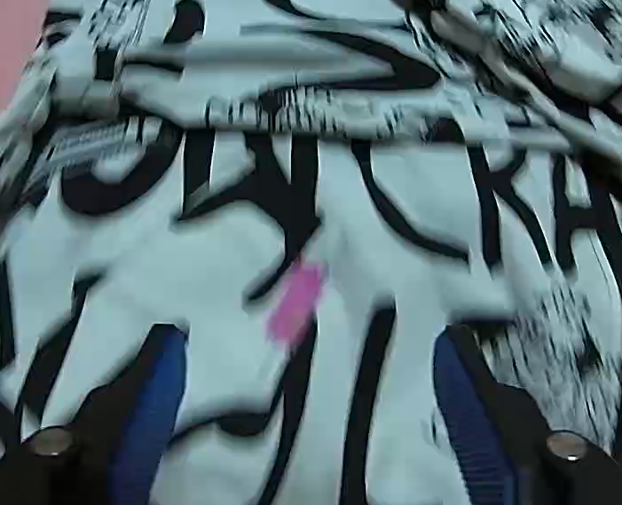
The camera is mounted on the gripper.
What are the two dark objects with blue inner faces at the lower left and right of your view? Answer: Your gripper's fingers
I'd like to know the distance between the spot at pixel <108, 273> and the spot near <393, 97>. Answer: ~16.2 centimetres
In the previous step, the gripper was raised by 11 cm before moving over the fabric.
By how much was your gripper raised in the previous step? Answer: It was raised by 11 cm.
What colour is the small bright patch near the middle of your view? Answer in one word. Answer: Pink
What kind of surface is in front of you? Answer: It is a rumpled white fabric printed with black lettering and patterns.
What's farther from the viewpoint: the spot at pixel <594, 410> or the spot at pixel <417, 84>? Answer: The spot at pixel <417, 84>
